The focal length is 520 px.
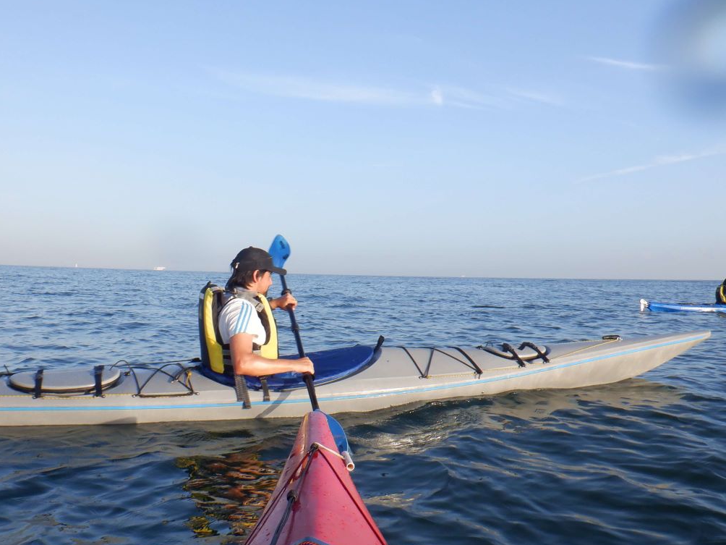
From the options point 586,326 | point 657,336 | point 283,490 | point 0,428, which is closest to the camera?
point 283,490

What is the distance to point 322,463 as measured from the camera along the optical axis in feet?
9.21

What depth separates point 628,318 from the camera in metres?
19.5

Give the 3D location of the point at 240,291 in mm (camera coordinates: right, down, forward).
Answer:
(-1159, 182, 4867)

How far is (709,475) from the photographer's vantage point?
4.54 metres

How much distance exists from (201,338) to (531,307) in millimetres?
20764

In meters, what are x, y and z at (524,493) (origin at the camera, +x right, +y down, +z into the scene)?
(1.26, 1.73, 4.14)

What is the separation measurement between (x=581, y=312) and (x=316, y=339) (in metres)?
13.9

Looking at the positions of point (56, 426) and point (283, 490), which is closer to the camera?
point (283, 490)

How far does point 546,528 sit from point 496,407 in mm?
3011

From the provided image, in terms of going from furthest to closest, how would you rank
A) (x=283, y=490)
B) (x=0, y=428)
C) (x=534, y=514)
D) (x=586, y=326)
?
(x=586, y=326) > (x=0, y=428) > (x=534, y=514) > (x=283, y=490)

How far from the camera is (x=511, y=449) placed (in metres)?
5.18

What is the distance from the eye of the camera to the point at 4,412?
519 cm

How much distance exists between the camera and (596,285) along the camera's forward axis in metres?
75.0

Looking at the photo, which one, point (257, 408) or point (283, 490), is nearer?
point (283, 490)

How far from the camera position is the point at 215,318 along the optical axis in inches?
212

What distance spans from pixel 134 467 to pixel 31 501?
84cm

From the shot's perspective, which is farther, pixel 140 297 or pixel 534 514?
pixel 140 297

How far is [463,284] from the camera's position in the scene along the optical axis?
65.9 m

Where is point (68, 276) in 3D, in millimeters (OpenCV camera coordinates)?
(-35006, 477, 60188)

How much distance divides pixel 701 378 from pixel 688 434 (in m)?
3.53

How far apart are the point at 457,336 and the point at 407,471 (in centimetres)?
890

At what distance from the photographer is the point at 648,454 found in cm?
508
